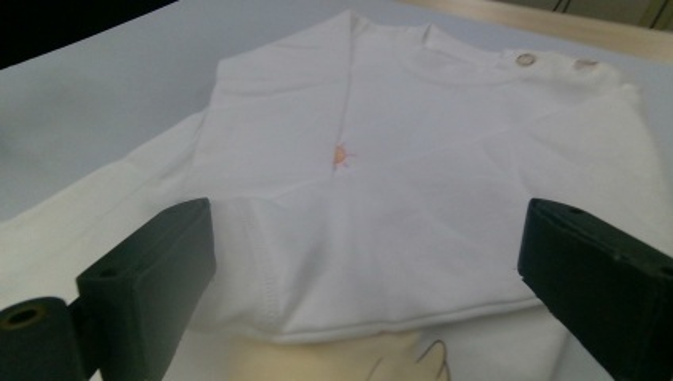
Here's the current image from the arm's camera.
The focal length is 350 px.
<question>Which one's nearer, the folded sleeve cuff seen at (245, 269) or the surface at (27, 208)?</question>
<answer>The folded sleeve cuff seen at (245, 269).</answer>
<question>How far does the surface at (194, 72) lie from the point of view of this shot? (Unit: mm)</question>
<answer>~315 mm.</answer>
<question>Estimate the distance that separates the folded sleeve cuff seen at (245, 269) and the surface at (32, 110). (Unit: mm)</question>
<answer>~285 mm.</answer>
<question>Depth to the surface at (43, 211), please. (Unit: mm)</question>
<answer>~210 mm.</answer>
<question>What distance is the surface at (457, 196) from the camera at? (Unit: mm)</question>
<answer>~187 mm.</answer>
<question>Find the distance between the surface at (207, 326) and the camera. (Unit: mm)</question>
<answer>~151 mm.</answer>
<question>the depth at the surface at (32, 110)? (Unit: mm)</question>
<answer>~302 mm.</answer>
